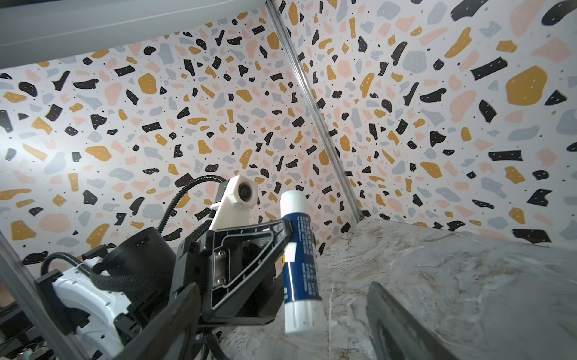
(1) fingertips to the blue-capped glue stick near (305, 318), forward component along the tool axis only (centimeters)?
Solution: roughly 0.9 cm
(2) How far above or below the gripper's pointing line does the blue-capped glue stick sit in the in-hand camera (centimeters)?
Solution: down: 3.4 cm
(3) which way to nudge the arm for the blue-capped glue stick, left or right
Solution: right
